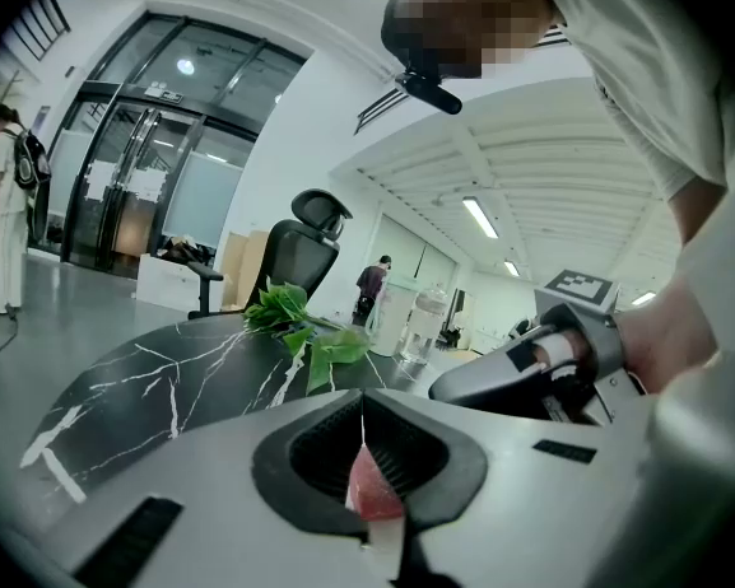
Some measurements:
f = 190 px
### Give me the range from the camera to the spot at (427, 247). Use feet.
15.3ft.

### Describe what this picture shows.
A wide-angle view from a gripper shows a dark table with white veins and green leaves on it, in a bright room with a black chair, glass doors and several people.

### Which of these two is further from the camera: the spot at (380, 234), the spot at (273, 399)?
The spot at (380, 234).

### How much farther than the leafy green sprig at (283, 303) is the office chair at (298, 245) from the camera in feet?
1.2ft.

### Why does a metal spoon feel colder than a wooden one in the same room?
Metal conducts heat away from your hand faster than wood does.

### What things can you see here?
There is a dark marble-patterned table, some green leaves, a black office chair, clear containers, glass doors, ceiling lights, a gripper and a few people.

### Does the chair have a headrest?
Yes, it does.

